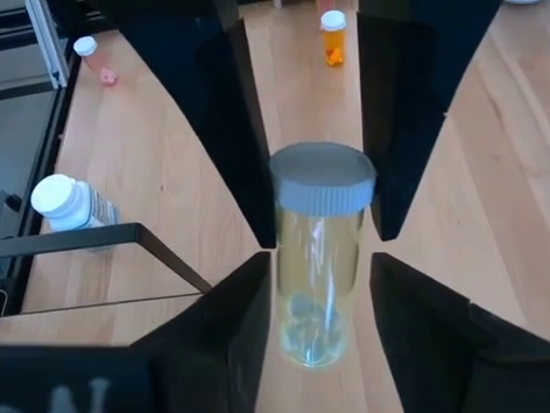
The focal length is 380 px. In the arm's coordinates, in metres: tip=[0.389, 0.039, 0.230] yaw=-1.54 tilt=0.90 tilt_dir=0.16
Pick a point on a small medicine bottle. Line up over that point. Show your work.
Small medicine bottle: at (322, 170)
Spot straight below the gripper: (320, 271)
Gap right in the picture ~ 0.003 m
Gap up in the picture ~ 0.013 m
Picture right, in the arm's axes = (cos(yaw), sin(yaw)) = (cos(-1.54), sin(-1.54)) = (0.031, -1.000)
Picture up, in the arm's axes = (-sin(yaw), cos(yaw)) = (1.000, 0.031)
Move = gap right * picture right + gap up * picture up = 0.003 * (0.031, -1.000) + 0.013 * (1.000, 0.031) = (0.013, -0.003) m
Target = tip + move = (0.389, 0.039) + (0.013, -0.003) = (0.402, 0.036) m
Distance to move = sqrt(0.013**2 + (-0.003)**2) = 0.013 m
Lined up already (within 0.02 m)? 0.013 < 0.02, so yes
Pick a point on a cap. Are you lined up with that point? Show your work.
Cap: at (335, 18)
Spot straight below the gripper: (320, 271)
Gap right in the picture ~ 0.020 m
Gap up in the picture ~ 0.366 m
Picture right, in the arm's axes = (cos(yaw), sin(yaw)) = (cos(-1.54), sin(-1.54)) = (0.031, -1.000)
Picture up, in the arm's axes = (-sin(yaw), cos(yaw)) = (1.000, 0.031)
Move = gap right * picture right + gap up * picture up = 0.020 * (0.031, -1.000) + 0.366 * (1.000, 0.031) = (0.367, -0.009) m
Target = tip + move = (0.389, 0.039) + (0.367, -0.009) = (0.756, 0.030) m
Distance to move = sqrt(0.367**2 + (-0.009)**2) = 0.367 m
Lined up (within 0.02 m)? 0.367 >= 0.02, so no
